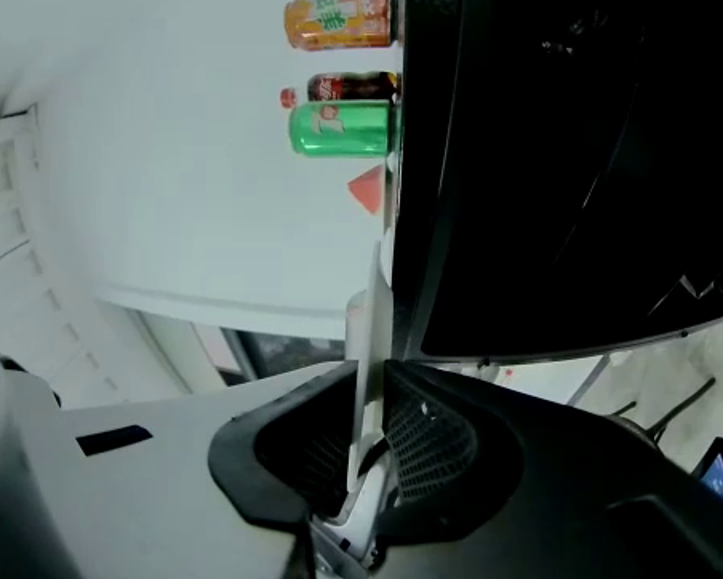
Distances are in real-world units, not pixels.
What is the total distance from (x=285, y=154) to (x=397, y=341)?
0.425 meters

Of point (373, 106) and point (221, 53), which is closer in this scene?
point (373, 106)

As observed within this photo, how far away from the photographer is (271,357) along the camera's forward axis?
138.6cm

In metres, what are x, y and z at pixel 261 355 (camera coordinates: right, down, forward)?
(-0.585, 0.402, 1.390)

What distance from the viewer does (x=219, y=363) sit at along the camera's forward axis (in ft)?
4.621

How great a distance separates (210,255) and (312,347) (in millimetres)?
797

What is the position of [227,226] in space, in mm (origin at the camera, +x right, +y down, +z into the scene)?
(-345, -153, 565)

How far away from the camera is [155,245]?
64.8 cm

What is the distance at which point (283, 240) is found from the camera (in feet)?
1.878

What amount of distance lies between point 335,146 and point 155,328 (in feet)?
5.535

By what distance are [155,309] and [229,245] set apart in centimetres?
57.0

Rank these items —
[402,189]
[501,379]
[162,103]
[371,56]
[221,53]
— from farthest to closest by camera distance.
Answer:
[501,379]
[162,103]
[221,53]
[371,56]
[402,189]

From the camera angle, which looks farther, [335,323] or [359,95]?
[335,323]

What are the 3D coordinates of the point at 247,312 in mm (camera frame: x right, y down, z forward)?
(-367, 82, 754)

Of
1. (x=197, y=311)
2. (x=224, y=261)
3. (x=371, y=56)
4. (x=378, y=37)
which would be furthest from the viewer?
(x=197, y=311)

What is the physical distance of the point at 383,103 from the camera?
0.201 meters

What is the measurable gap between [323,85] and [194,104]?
1.116ft

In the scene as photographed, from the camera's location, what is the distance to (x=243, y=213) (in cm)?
53.4

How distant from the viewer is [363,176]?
1.133 ft

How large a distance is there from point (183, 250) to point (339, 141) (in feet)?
2.191

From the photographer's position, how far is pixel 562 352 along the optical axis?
0.756 ft

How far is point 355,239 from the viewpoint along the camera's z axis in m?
0.545

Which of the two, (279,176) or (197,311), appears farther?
(197,311)
